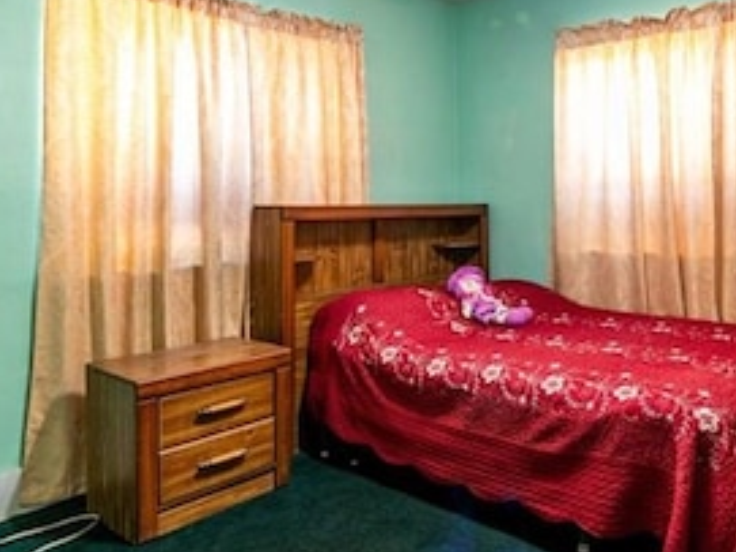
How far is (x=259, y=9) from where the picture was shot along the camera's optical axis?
3372mm

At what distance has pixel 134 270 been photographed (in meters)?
3.08

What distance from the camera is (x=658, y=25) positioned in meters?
3.20

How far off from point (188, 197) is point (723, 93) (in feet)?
8.66

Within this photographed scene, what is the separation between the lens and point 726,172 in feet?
9.84

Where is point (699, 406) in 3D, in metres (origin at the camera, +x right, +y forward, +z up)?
(1.01, 1.89, -0.39)

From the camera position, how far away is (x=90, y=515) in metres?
2.86

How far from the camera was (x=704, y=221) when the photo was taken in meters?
3.11

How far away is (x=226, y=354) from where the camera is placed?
117 inches

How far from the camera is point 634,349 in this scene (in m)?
2.54

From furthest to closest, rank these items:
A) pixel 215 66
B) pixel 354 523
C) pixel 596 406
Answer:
pixel 215 66 → pixel 354 523 → pixel 596 406

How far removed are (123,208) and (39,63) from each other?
645 mm

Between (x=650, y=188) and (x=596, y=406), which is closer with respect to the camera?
(x=596, y=406)

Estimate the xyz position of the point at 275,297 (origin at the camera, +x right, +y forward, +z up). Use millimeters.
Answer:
(-392, 3300, -80)

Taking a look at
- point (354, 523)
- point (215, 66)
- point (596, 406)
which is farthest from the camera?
point (215, 66)

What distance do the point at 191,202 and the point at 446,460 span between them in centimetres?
165

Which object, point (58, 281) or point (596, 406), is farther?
point (58, 281)

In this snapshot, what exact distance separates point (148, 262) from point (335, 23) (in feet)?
5.41

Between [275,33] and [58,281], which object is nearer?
[58,281]

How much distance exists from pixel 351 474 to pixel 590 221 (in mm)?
1829

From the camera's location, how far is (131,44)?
2.98m

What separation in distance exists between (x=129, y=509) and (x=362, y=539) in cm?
83

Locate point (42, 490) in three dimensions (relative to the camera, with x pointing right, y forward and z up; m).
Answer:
(-1.19, 2.96, -0.79)
